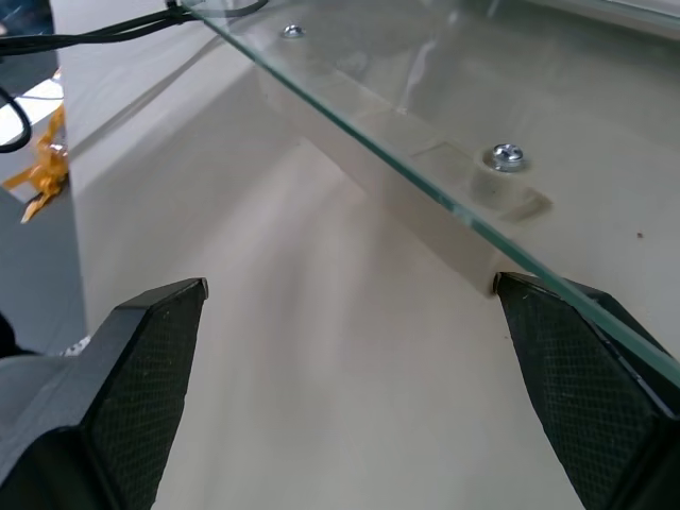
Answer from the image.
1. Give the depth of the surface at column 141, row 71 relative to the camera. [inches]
12.2 inches
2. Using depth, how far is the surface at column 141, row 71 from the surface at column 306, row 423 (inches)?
11.6 inches
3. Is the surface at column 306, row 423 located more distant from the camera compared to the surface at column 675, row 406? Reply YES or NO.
YES
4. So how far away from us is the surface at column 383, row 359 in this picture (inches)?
5.2 inches
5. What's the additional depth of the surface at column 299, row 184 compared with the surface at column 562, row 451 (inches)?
4.6 inches
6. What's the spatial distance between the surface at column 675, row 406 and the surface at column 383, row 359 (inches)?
3.3 inches
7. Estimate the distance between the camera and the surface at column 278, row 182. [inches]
7.7 inches
